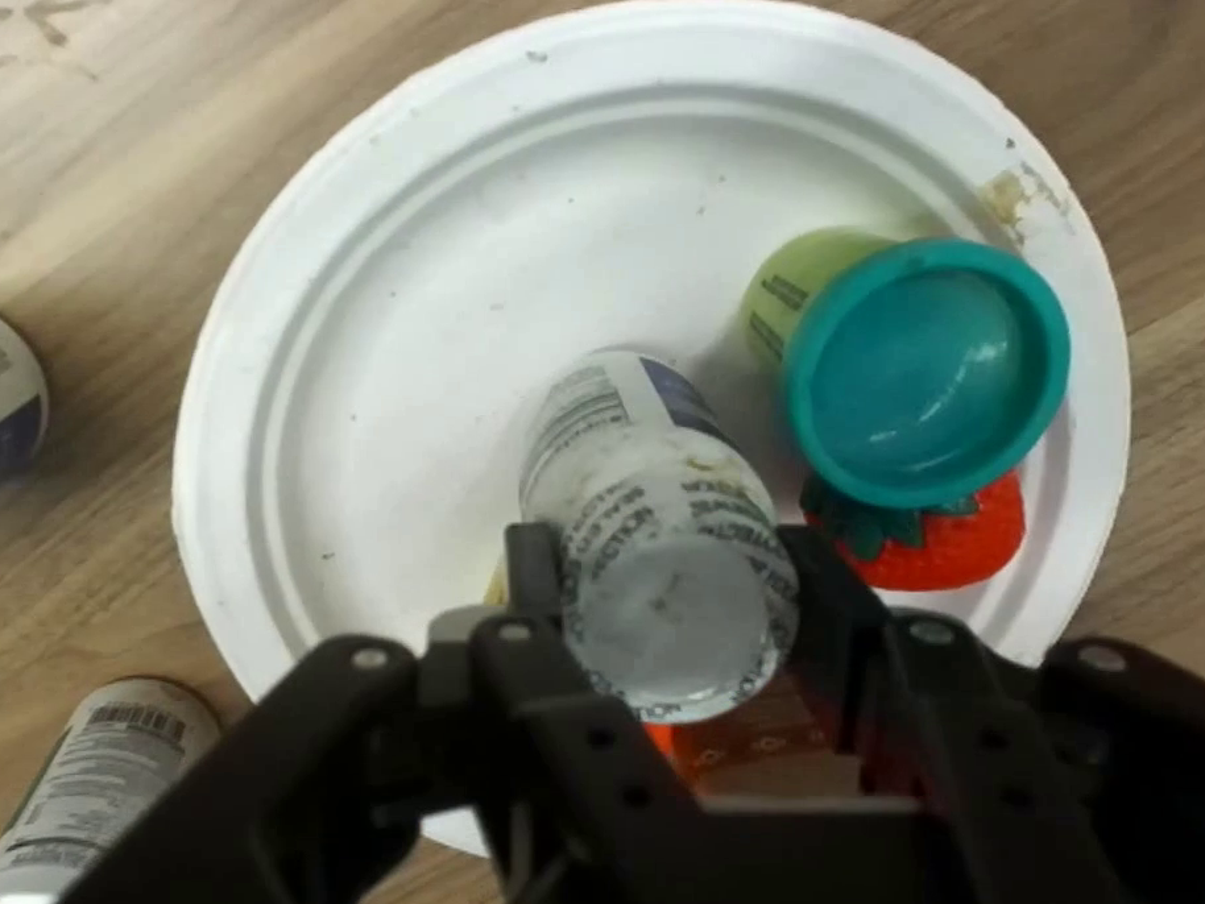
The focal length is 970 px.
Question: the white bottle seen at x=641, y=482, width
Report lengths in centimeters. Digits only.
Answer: 4

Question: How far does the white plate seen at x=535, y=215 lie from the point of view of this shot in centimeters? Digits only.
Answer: 21

